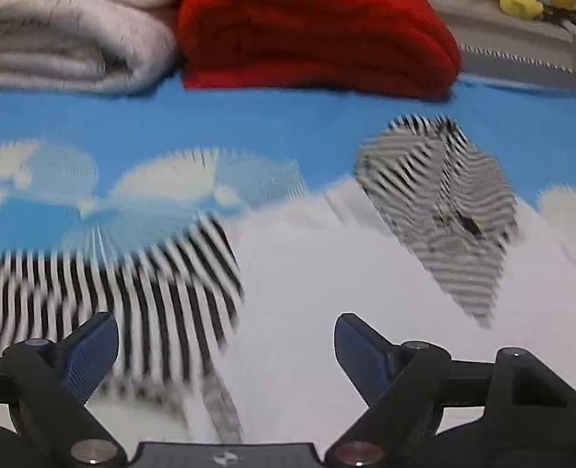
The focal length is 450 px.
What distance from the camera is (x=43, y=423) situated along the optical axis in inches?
2.42

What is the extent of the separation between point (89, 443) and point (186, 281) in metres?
0.39

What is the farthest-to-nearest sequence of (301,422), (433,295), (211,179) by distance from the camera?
(211,179)
(433,295)
(301,422)

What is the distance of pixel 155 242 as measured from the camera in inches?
18.88

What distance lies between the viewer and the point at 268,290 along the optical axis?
0.44 m

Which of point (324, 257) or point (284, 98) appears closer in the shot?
point (324, 257)

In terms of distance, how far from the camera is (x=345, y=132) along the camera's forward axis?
2.410ft

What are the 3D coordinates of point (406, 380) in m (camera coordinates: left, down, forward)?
(-0.024, 0.029, 0.085)

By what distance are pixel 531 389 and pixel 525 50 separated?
5.143 ft

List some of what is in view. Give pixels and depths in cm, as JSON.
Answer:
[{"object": "striped garment", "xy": [73, 292], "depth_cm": 40.6}]

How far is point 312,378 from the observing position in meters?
0.36

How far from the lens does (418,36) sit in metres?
0.78

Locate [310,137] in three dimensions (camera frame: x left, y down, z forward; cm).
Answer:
(-3.7, -15.4, 71.1)

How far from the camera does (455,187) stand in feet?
1.95

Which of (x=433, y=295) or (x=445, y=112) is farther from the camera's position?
(x=445, y=112)

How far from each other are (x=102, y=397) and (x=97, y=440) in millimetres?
305

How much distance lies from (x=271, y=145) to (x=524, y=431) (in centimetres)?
64.6

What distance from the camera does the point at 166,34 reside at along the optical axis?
821mm
